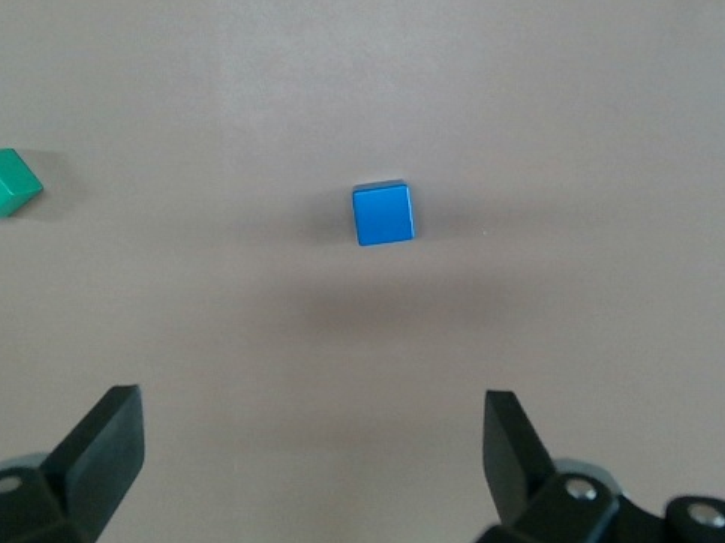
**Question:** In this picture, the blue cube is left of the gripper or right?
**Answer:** right

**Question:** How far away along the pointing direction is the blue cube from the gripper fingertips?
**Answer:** 34.8 cm

